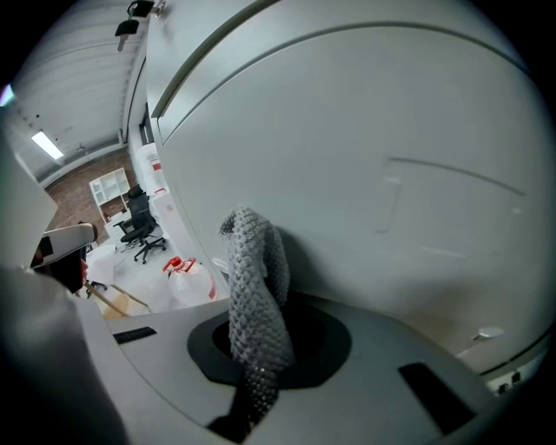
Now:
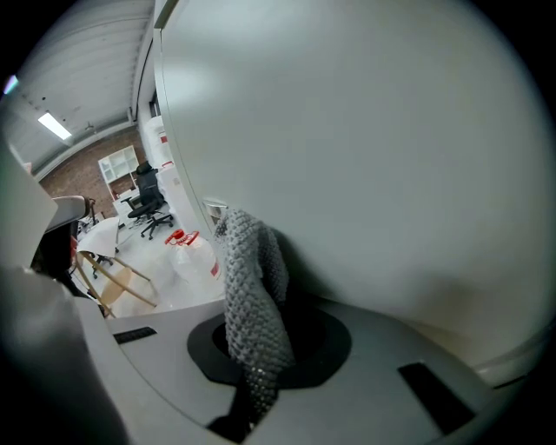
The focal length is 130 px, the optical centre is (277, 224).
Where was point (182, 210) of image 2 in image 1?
[177, 236]
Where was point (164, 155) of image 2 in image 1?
[157, 182]
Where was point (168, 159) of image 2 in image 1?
[161, 186]
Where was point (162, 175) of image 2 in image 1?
[155, 201]
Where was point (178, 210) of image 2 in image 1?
[172, 236]
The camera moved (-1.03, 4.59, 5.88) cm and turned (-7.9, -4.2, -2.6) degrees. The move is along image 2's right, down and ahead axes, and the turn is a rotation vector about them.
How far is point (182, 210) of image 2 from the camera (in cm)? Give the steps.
In image 1: (177, 236)
Lens distortion: too large to triangulate
Depth by eye: about 106.3 cm
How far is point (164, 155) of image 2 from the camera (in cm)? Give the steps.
In image 1: (157, 182)
Lens distortion: too large to triangulate
Depth by eye: about 85.5 cm
